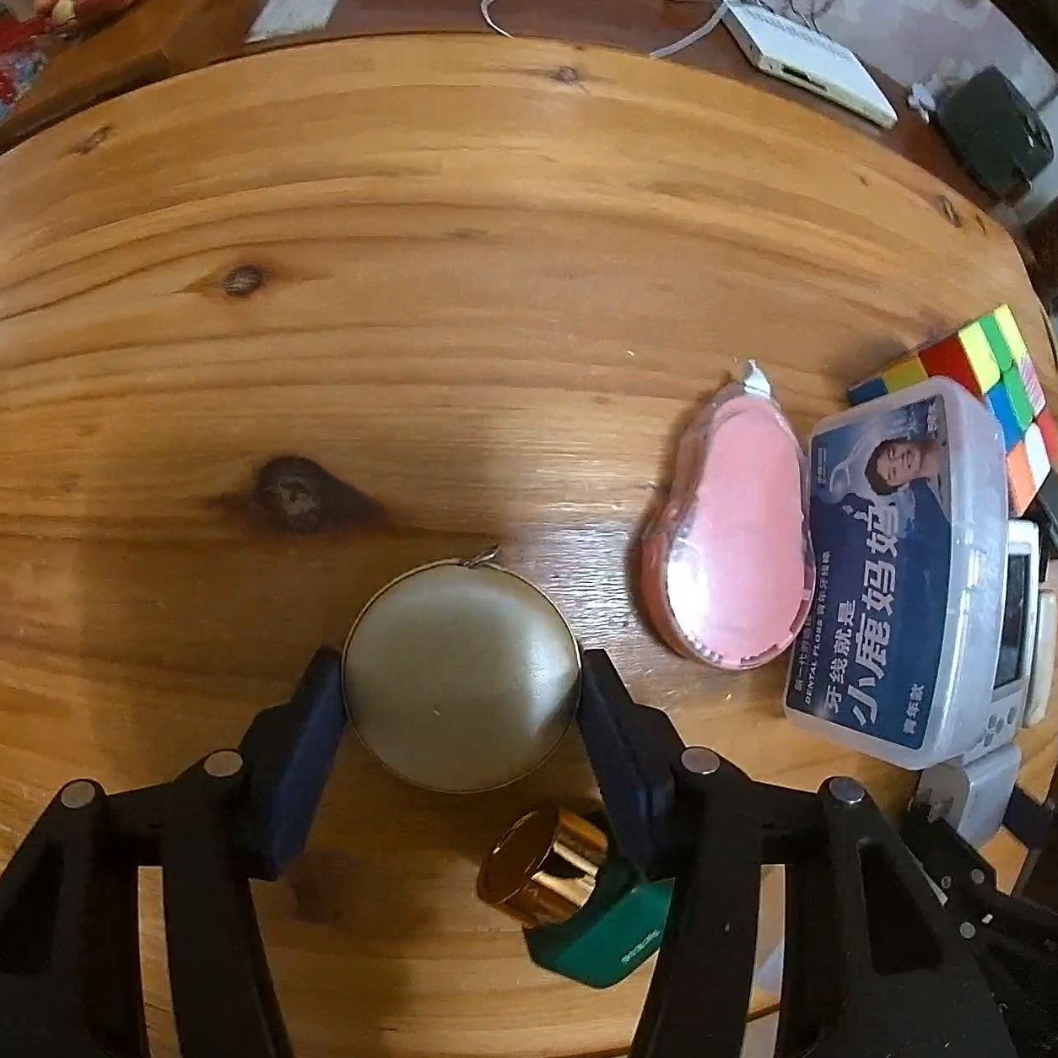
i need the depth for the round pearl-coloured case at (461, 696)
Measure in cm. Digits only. 10.1
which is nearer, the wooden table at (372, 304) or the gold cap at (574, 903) gold cap
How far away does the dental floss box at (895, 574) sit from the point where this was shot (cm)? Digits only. 8.0
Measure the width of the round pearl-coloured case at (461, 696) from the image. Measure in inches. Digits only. 2.0
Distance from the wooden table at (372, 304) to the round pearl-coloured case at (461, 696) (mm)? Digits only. 93
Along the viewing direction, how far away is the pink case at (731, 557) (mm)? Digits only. 98
